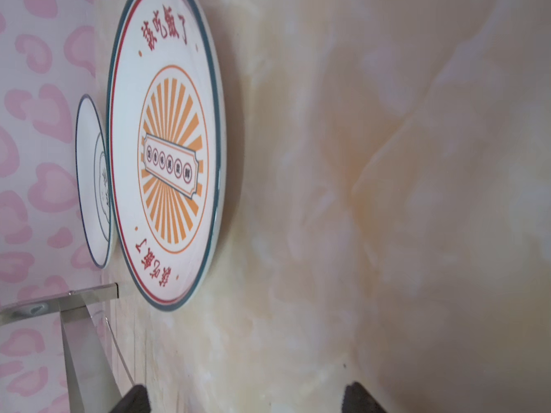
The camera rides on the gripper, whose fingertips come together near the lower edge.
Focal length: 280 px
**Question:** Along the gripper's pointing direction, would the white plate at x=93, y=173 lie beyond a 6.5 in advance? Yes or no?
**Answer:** Yes

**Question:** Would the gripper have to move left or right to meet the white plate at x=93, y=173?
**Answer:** Left

